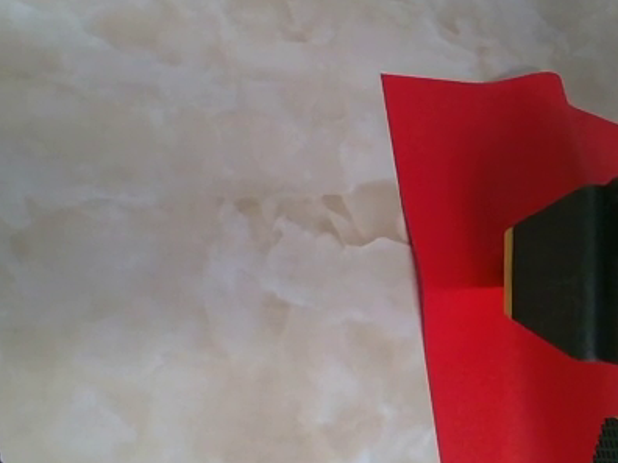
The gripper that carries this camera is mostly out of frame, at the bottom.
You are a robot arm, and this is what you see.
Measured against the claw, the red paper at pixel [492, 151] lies right.
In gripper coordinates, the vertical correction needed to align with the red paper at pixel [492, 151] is 2.5 centimeters down.
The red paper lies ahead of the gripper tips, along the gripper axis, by 20.2 centimeters.
